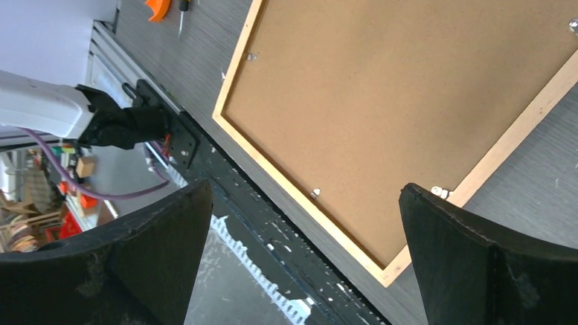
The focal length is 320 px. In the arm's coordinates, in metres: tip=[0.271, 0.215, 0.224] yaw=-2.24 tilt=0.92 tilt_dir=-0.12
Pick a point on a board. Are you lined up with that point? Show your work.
Board: pixel (417, 79)
Going straight down, the gripper lands at: (426, 146)
Error right in the picture ≈ -0.011 m
Error up in the picture ≈ 0.065 m
Picture right, in the arm's axes = (cos(yaw), sin(yaw)) = (cos(-2.24), sin(-2.24)) = (-0.620, -0.784)
Picture up, in the arm's axes = (-sin(yaw), cos(yaw)) = (0.784, -0.620)
Move = error right × picture right + error up × picture up = -0.011 × (-0.620, -0.784) + 0.065 × (0.784, -0.620) = (0.058, -0.032) m
New position = tip + move = (0.271, 0.215) + (0.058, -0.032) = (0.329, 0.183) m
Distance to move = √(0.058² + (-0.032)²) = 0.066 m
Lined up (within 0.02 m)? 0.066 ≥ 0.02, so no
